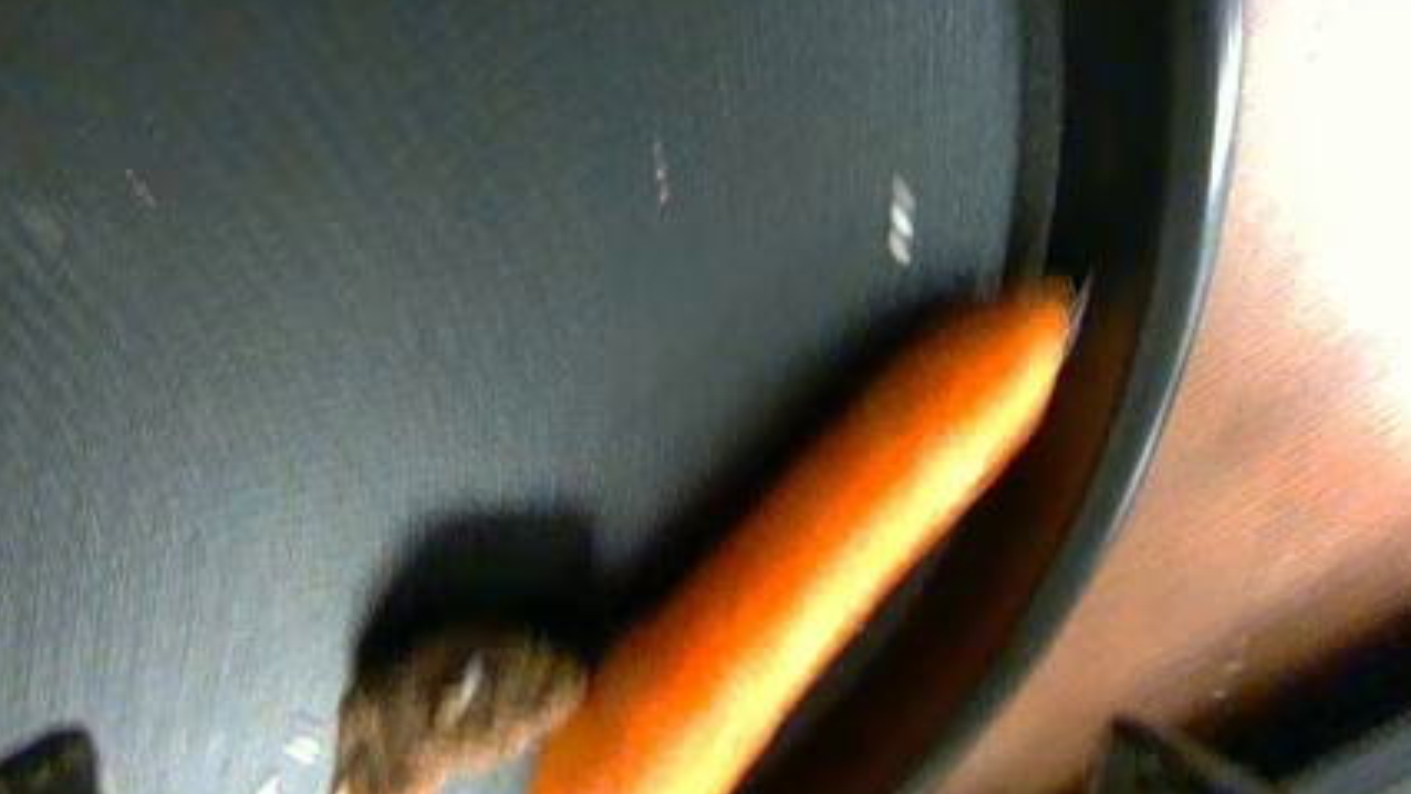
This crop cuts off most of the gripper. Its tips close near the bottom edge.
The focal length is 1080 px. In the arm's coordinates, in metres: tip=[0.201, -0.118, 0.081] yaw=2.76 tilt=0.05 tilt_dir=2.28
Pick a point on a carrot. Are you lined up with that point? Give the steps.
Carrot: at (705, 679)
Going straight down, the gripper lands at: (575, 345)
Gap right in the picture ≈ 0.022 m
Gap up in the picture ≈ -0.054 m
Picture right, in the arm's axes = (cos(yaw), sin(yaw)) = (cos(2.76), sin(2.76)) = (-0.928, 0.372)
Picture up, in the arm's axes = (-sin(yaw), cos(yaw)) = (-0.372, -0.928)
Move = gap right · picture right + gap up · picture up = 0.022 · (-0.928, 0.372) + (-0.054) · (-0.372, -0.928) = (0.000, 0.058) m
Goal = tip + move = (0.201, -0.118) + (0.000, 0.058) = (0.201, -0.060) m
Length of the move = √(0.000² + 0.058²) = 0.058 m
Lined up (within 0.02 m)? 0.058 ≥ 0.02, so no
